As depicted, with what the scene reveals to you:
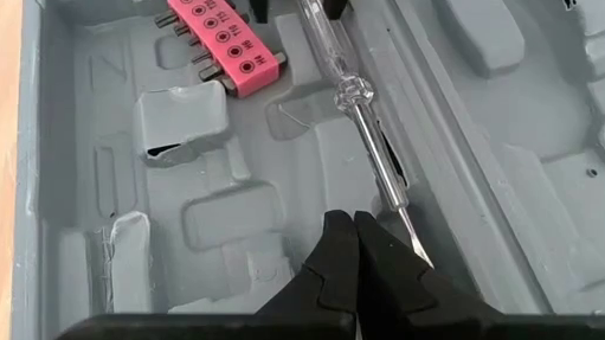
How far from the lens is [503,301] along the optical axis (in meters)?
0.106

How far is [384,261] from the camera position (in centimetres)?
7.6

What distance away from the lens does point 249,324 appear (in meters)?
0.034

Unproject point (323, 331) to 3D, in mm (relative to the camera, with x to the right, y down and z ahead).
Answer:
(2, 14, 34)

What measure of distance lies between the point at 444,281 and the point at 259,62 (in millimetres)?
121

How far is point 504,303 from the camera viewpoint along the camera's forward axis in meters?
0.106

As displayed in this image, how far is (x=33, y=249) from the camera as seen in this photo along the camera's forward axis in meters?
0.121

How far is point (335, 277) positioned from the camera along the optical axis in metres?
0.069

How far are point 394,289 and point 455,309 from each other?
0.46 inches

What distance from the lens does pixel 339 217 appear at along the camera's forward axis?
0.104 metres

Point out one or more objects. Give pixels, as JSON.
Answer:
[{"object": "pink bit holder", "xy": [225, 50]}, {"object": "clear-handled screwdriver", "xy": [354, 107]}]

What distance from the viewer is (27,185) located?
130 mm

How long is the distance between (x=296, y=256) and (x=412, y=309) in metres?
0.079

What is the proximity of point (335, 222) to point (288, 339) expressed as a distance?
6.7 centimetres

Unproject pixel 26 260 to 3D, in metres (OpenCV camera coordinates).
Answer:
(-0.083, 0.027, 0.120)
